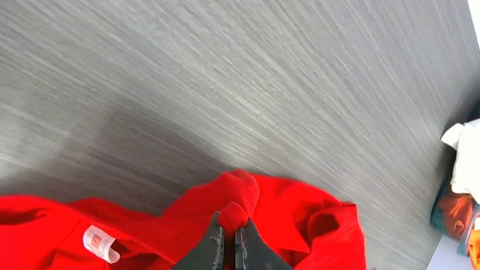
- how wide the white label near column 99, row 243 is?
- 0.016 m
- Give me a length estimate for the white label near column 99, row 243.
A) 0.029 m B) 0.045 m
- A
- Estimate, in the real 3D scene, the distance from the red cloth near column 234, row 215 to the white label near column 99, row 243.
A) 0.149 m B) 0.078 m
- A
